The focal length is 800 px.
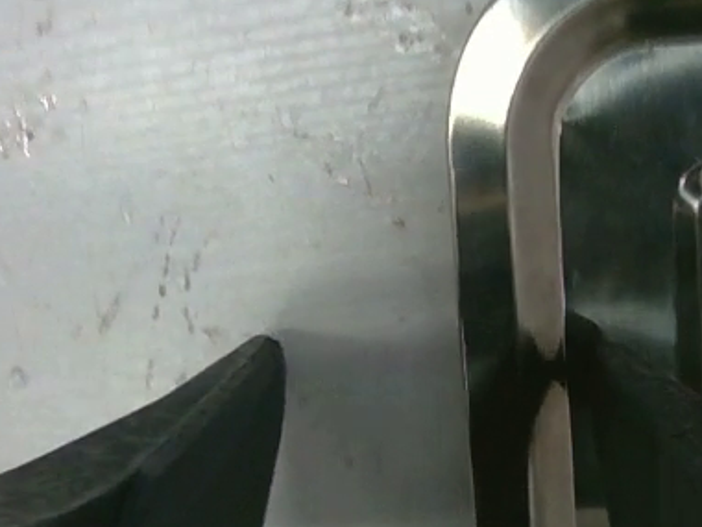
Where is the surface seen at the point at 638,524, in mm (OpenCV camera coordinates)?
(41, 37, 110)

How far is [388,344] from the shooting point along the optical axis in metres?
0.151

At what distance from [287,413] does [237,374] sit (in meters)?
0.033

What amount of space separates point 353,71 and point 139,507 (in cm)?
8.7

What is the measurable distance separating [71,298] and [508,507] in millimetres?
91

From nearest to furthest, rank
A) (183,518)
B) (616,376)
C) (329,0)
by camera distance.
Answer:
(183,518) < (616,376) < (329,0)

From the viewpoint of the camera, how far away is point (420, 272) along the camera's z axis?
0.485ft

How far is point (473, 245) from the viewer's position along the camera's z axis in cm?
14.1

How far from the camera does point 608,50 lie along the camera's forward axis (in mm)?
136

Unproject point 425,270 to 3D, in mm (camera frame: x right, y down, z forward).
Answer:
(14, 1, 148)

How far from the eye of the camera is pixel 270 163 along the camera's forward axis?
14.9 cm

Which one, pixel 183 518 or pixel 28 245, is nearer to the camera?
pixel 183 518

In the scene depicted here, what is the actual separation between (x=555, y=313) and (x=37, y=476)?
0.297 ft

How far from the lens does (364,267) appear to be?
149 millimetres

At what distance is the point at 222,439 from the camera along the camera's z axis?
114 millimetres

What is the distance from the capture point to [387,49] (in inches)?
5.63

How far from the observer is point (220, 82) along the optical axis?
0.484 ft

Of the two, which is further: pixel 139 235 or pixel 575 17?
pixel 139 235

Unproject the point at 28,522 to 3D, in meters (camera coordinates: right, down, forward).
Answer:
(-0.025, 0.021, 0.067)

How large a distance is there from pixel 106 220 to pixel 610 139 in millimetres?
93

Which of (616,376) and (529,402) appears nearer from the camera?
(616,376)

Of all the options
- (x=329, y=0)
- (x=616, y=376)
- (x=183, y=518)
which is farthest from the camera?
(x=329, y=0)
